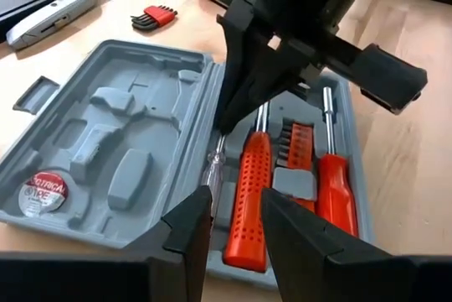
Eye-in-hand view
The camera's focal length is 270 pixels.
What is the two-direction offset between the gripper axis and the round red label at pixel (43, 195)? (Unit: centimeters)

left by 13.0 and down by 3.9

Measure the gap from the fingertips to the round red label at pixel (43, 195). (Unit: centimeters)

15.5

